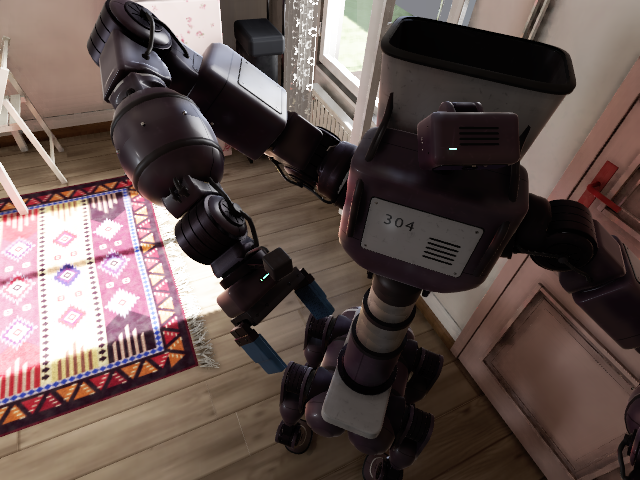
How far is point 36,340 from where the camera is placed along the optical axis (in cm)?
192.2

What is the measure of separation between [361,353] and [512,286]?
786 mm

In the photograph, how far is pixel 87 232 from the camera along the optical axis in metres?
2.409

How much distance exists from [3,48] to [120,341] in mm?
1858

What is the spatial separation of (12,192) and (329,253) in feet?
6.101

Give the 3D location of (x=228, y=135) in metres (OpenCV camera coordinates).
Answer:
(-0.161, -0.184, 0.718)

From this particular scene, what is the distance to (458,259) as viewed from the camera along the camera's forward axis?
0.755 meters

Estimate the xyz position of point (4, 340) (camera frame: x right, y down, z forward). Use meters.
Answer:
(-1.476, 0.470, 1.909)

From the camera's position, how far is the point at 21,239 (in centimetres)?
232.9

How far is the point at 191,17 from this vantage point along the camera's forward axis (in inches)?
88.69

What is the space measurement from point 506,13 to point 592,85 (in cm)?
38.8

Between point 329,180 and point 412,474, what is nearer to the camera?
point 329,180

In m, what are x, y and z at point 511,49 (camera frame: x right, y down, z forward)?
(0.394, -0.391, 0.838)

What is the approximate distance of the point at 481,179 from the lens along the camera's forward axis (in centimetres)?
71.1

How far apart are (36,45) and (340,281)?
2.430 m

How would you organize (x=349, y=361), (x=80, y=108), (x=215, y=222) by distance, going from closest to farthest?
(x=215, y=222)
(x=349, y=361)
(x=80, y=108)

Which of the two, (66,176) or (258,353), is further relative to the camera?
(66,176)

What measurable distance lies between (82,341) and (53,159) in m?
1.346

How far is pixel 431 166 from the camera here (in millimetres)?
621

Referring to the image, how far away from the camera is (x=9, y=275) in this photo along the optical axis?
215.6cm

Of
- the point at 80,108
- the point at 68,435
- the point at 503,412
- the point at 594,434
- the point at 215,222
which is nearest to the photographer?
the point at 215,222

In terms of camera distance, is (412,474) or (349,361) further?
(412,474)

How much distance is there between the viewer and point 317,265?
2.395m
